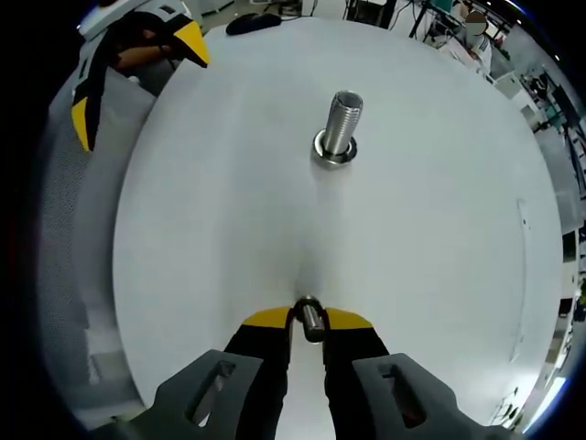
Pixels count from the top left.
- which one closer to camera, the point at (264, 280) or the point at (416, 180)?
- The point at (264, 280)
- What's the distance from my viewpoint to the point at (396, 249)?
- Roughly 0.143 m
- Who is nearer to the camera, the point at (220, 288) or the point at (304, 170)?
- The point at (220, 288)
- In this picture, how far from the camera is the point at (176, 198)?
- Roughly 0.147 m
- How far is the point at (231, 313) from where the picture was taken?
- Roughly 0.129 m
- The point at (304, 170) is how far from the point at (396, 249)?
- Roughly 0.099 m
